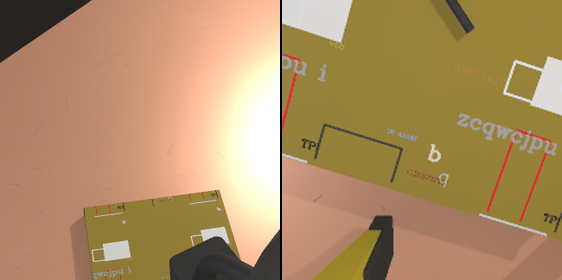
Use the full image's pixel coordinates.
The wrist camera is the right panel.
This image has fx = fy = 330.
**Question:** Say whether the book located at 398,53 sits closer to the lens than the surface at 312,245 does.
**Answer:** Yes.

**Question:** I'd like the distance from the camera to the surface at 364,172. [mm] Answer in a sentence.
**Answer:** The surface at 364,172 has a depth from the camera of 135 mm.

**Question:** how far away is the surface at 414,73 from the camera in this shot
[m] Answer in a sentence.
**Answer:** The camera sees the surface at 414,73 at a depth of 0.125 m.

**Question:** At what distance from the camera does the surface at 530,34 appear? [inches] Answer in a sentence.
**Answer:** The surface at 530,34 is at a depth of 4.6 in.

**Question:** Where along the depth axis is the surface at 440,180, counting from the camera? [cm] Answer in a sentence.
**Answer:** Relative to the camera, the surface at 440,180 sits at a depth of 13.3 cm.

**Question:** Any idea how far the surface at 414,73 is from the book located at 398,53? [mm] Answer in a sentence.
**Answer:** distance from the surface at 414,73 to the book located at 398,53 is roughly 10 mm

